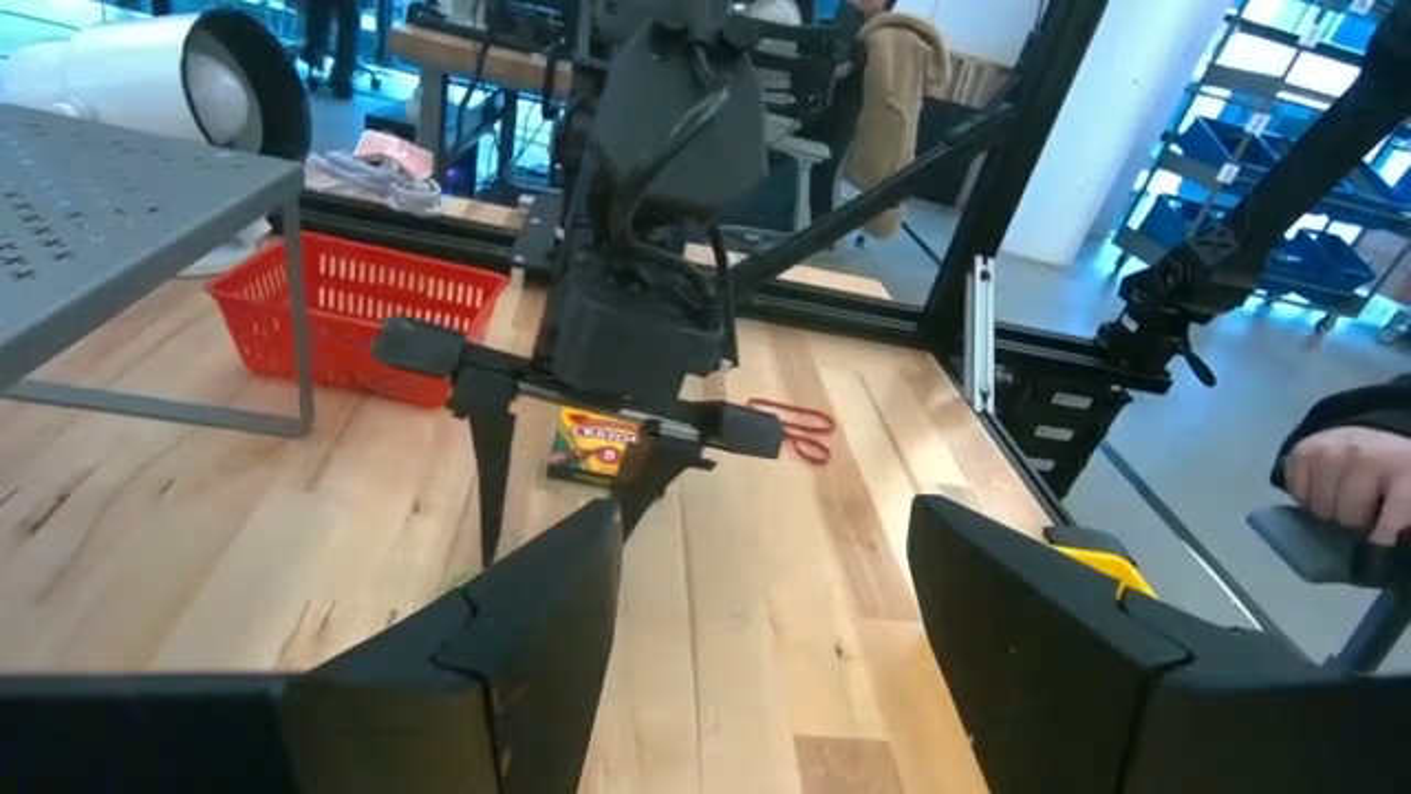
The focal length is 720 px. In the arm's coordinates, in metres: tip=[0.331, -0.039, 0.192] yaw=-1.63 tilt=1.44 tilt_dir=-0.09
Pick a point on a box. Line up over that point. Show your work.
Box: at (596, 437)
Where the gripper would land: below the image
Error right in the image ≈ -0.047 m
Error up in the image ≈ 0.304 m
Image right, in the arm's axes = (cos(yaw), sin(yaw)) = (cos(-1.63), sin(-1.63)) = (-0.059, -0.998)
Image up, in the arm's axes = (-sin(yaw), cos(yaw)) = (0.998, -0.059)
Move = error right × image right + error up × image up = -0.047 × (-0.059, -0.998) + 0.304 × (0.998, -0.059) = (0.306, 0.029) m
Target = tip + move = (0.331, -0.039) + (0.306, 0.029) = (0.637, -0.010) m
Length of the move = √(0.306² + 0.029²) = 0.307 m
Lined up already (within 0.02 m)? 0.307 ≥ 0.02, so no
